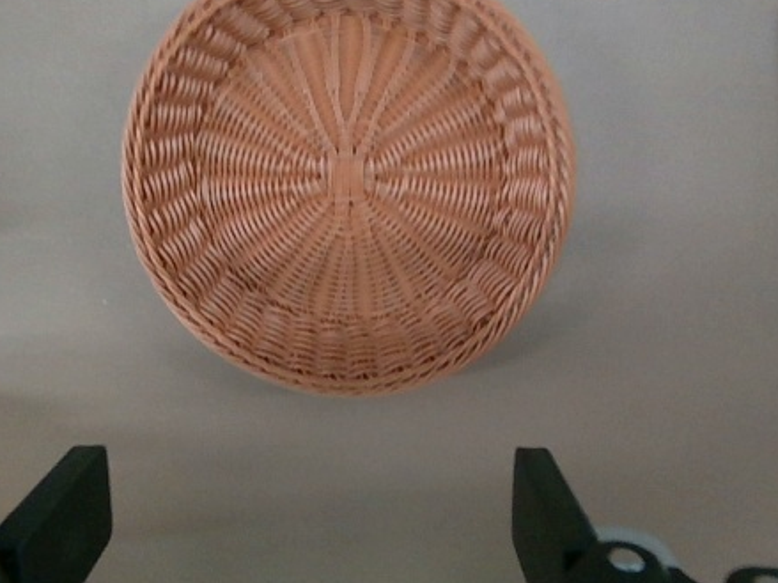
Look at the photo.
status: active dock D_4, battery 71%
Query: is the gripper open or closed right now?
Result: it's open
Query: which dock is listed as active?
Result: dock D_4
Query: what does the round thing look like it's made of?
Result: it looks like woven wicker, or plastic made to look like it.
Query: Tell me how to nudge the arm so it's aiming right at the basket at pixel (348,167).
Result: Right: 0.000 meters, then up: 0.047 meters.
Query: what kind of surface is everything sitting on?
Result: it's a plain, smooth greyish surface.
